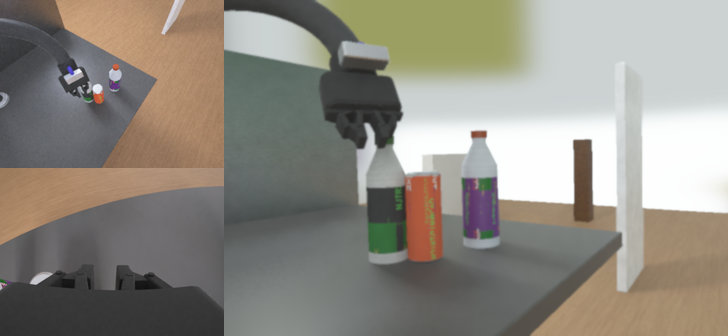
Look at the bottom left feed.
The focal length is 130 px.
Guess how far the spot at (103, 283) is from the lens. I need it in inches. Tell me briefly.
Looks like 10.8 inches.
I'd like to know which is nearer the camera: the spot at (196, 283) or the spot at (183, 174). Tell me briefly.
The spot at (196, 283).
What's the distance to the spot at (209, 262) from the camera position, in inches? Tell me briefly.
12.0 inches.
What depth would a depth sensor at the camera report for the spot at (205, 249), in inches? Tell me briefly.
About 12.5 inches.
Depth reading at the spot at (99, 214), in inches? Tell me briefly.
13.3 inches from the camera.
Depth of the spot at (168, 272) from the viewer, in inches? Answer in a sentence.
That's 11.4 inches.
